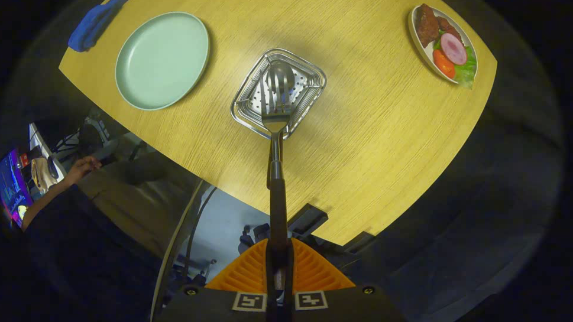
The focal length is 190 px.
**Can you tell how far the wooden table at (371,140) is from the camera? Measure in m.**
The camera is 0.307 m from the wooden table at (371,140).

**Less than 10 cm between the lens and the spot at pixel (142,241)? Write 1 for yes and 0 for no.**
0

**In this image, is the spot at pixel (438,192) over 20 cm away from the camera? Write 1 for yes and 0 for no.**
1

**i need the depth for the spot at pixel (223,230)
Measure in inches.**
Close to 47.1 in.

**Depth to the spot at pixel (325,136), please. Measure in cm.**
The depth is 30.7 cm.

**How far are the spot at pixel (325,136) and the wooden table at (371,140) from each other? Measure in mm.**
I get 82 mm.

